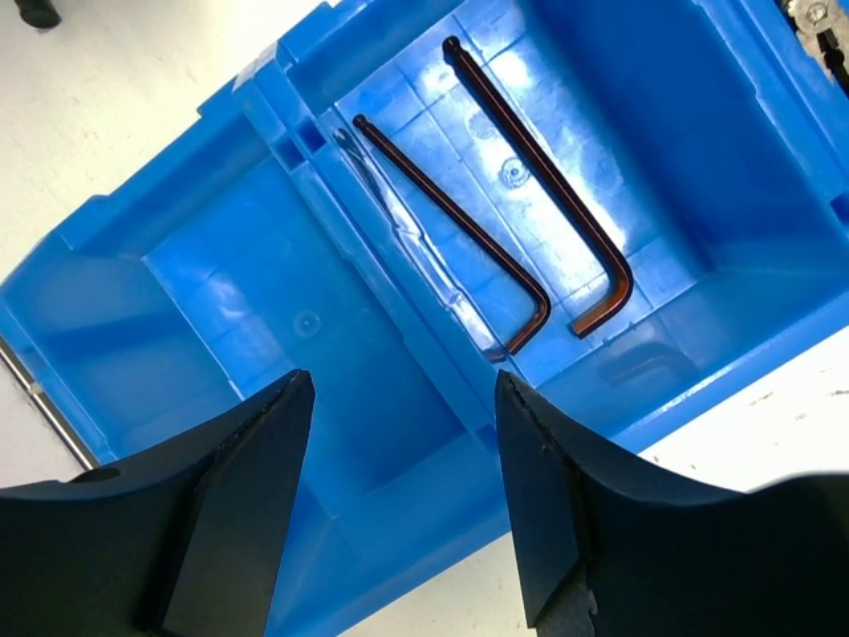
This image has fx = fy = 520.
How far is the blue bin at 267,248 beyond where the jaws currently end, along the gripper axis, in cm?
15.4 cm
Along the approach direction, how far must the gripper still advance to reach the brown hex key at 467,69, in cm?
20.8 cm
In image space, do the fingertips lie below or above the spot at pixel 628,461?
above
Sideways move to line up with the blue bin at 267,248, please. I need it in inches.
3.6 in left
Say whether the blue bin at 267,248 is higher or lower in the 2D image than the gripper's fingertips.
higher
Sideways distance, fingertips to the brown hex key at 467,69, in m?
0.028 m right
